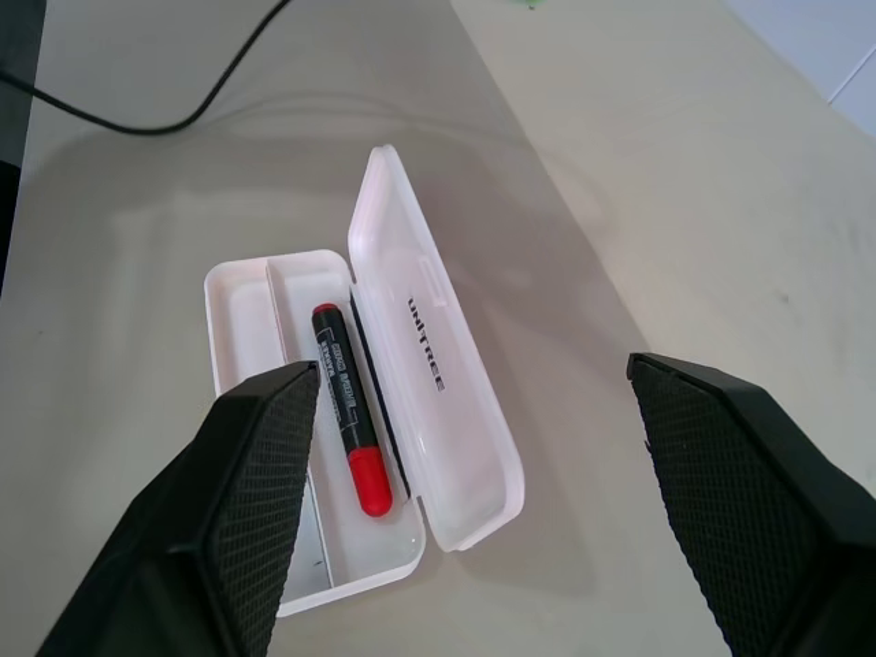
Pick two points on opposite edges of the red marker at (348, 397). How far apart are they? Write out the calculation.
True size ≈ 12.1 cm
Endpoints: (323, 306), (380, 514)
Apparent size = √((380 - 323)² + (514 - 306)²) = 216 px
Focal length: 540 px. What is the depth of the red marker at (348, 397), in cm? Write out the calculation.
Depth = focal length × true size / apparent size = 540 × 12.1 / 216 = 30.2 cm
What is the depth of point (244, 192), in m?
0.387
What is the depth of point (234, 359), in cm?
30.5
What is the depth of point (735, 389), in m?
0.076
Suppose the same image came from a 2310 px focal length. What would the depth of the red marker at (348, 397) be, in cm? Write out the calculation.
Depth = focal length × true size / apparent size = 2310 × 12.1 / 216 = 129.4 cm
